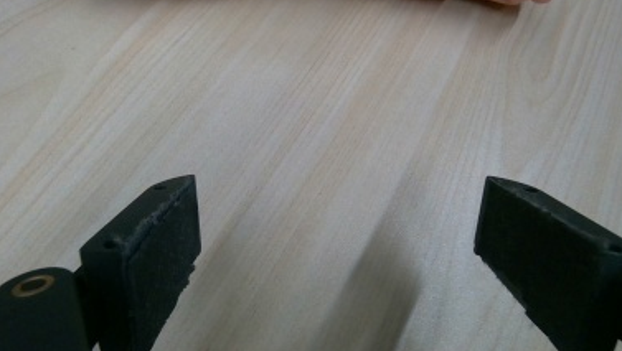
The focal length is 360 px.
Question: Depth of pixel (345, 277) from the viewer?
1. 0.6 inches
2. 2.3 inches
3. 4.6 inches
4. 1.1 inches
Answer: 3.

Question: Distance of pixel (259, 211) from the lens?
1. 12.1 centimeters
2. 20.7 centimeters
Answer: 1.

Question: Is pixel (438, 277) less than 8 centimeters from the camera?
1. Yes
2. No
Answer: 2.

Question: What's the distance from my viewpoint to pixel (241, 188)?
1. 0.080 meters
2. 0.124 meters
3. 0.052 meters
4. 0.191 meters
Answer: 2.

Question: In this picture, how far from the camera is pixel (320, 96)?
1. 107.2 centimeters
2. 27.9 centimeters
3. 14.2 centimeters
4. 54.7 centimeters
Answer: 3.

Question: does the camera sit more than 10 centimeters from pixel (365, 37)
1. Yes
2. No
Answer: 1.

